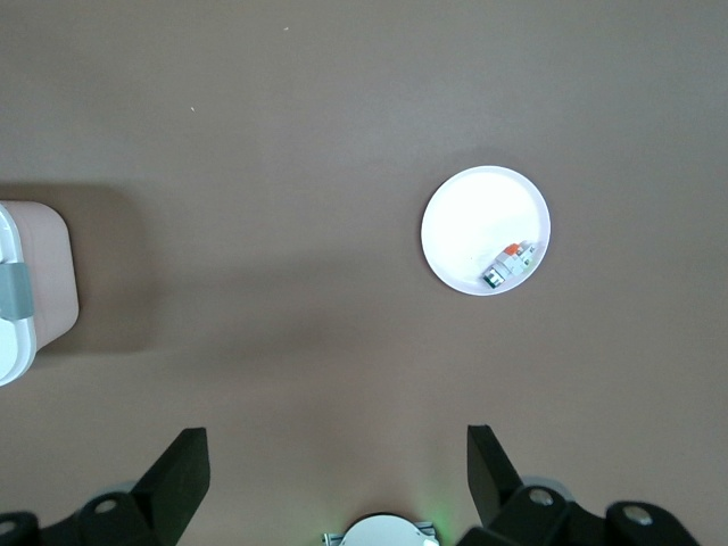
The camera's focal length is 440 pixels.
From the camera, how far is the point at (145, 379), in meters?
0.680
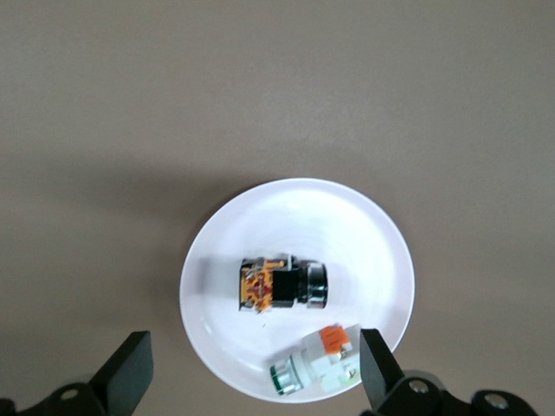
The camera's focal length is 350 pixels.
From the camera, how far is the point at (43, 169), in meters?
0.265
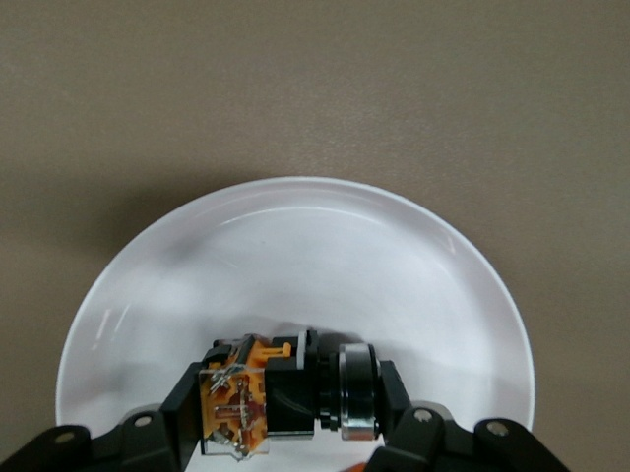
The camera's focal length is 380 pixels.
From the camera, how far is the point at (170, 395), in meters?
0.127
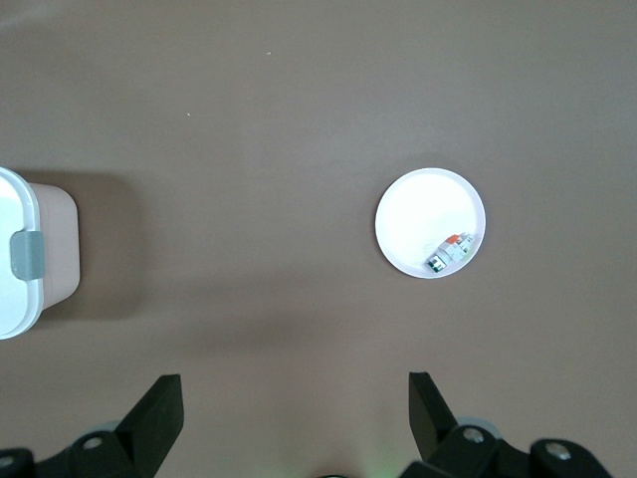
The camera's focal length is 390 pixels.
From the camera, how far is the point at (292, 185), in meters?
0.654
